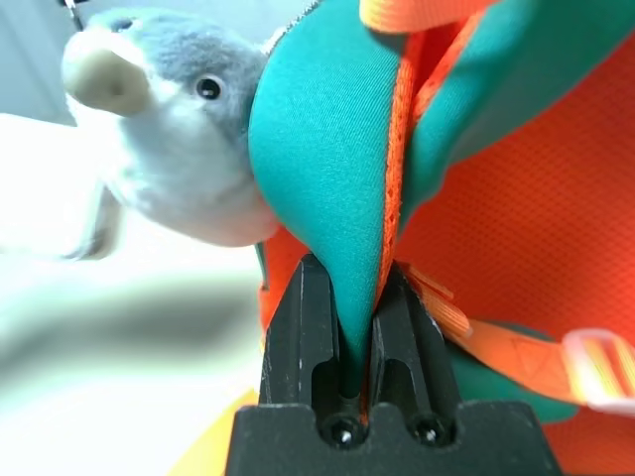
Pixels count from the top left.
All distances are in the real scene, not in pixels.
1. I'm wondering how far the spot at pixel <226, 216> is from the spot at pixel <369, 269>.
About 5.7 cm apart.
2. I'm wondering how far the spot at pixel <479, 433> is from the spot at pixel <366, 321>.
About 3.5 cm apart.
3. I'm wondering how far the spot at pixel <178, 161> is from the spot at pixel <254, 340>.
About 26.6 cm apart.
4. Which is nearer in depth, the spot at pixel <366, 321> or the spot at pixel <226, 216>?
The closer one is the spot at pixel <366, 321>.
5. between the spot at pixel <254, 340> and the spot at pixel <369, 269> which is further from camera
The spot at pixel <254, 340> is deeper.
6. Let me know whether the spot at pixel <479, 433> is farther from the camera than 3 cm. Answer yes or no.
yes
7. What distance separates the spot at pixel <178, 161> from the camera?
11.1 cm from the camera.
8. Please report the distance between the lens and the spot at pixel <322, 366>.
It's roughly 7.9 cm from the lens.
